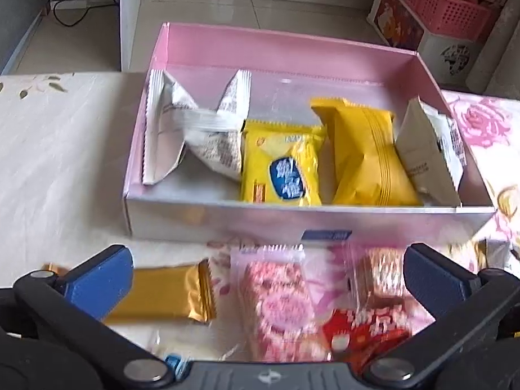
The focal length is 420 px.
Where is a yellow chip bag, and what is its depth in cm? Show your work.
Location: (278, 152)
Edges: (243, 161), (317, 165)
Span in pixels = √((317 - 243)² + (165 - 161)²) = 74 px
Actual span ≈ 5.3 cm
Distance from the camera = focal length · actual span / span in pixels = 420 · 5.3 / 74 = 30.1 cm
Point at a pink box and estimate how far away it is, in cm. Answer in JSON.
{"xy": [194, 205], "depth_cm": 23.2}
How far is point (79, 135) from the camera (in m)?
0.304
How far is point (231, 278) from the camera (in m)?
0.246
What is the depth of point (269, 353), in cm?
18.7
